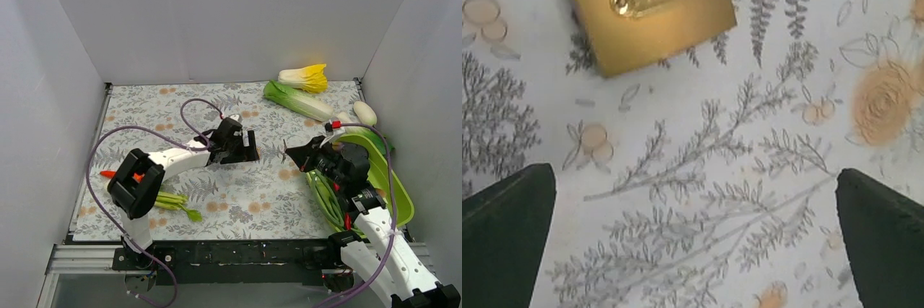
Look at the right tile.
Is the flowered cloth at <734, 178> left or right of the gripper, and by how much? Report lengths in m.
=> 0.018 metres to the right.
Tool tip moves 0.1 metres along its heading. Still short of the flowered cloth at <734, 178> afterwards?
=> No.
